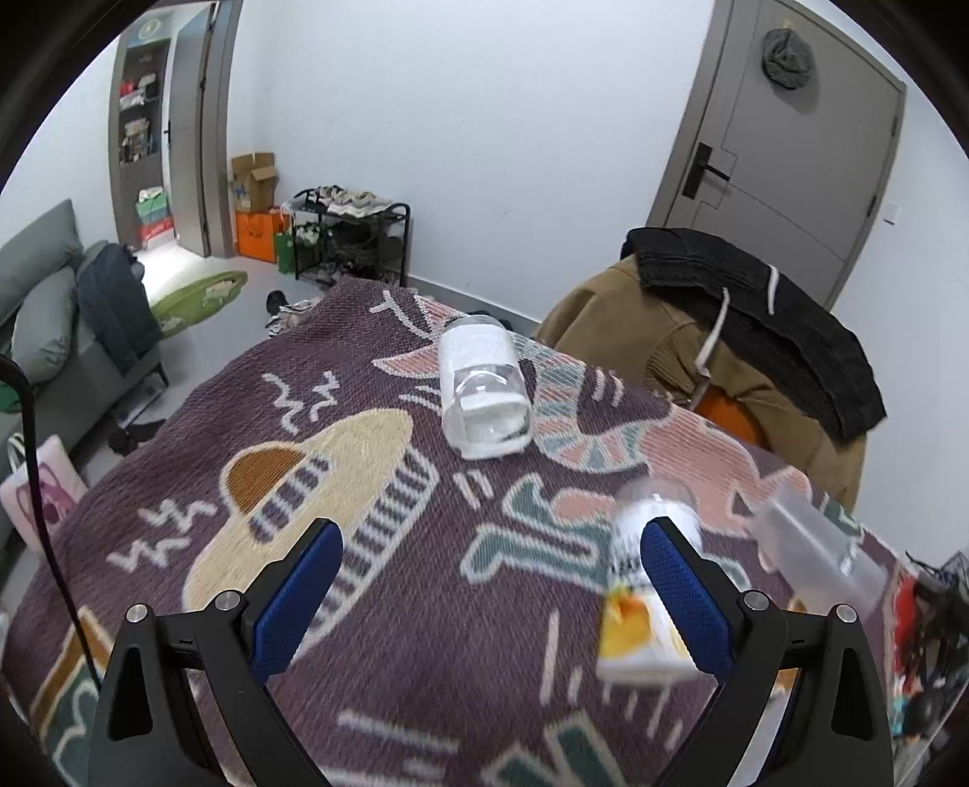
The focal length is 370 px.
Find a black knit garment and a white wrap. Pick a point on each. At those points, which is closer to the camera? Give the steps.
Black knit garment: at (745, 302), depth ≈ 43.0 cm
White wrap: at (476, 346), depth ≈ 27.4 cm
Depths: 27.4 < 43.0
Closer: white wrap
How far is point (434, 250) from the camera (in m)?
1.692
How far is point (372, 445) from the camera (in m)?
0.273
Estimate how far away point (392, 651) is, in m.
0.176
